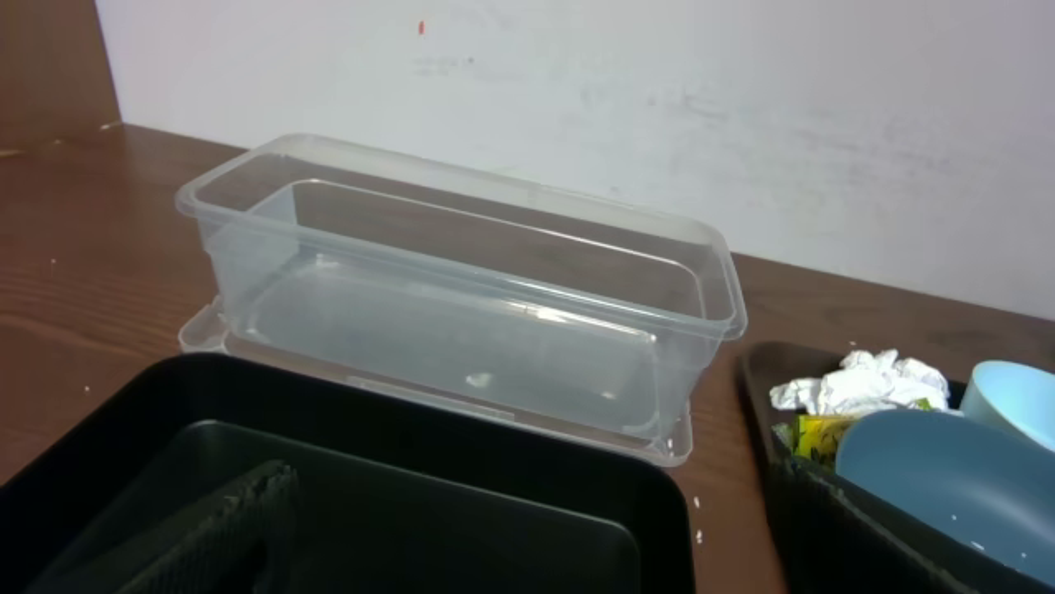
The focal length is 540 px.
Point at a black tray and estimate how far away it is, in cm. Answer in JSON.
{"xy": [459, 504], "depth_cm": 27.7}
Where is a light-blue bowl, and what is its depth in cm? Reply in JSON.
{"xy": [953, 471], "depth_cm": 32.2}
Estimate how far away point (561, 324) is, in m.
0.295
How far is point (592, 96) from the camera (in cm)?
54.8
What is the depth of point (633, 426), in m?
0.331
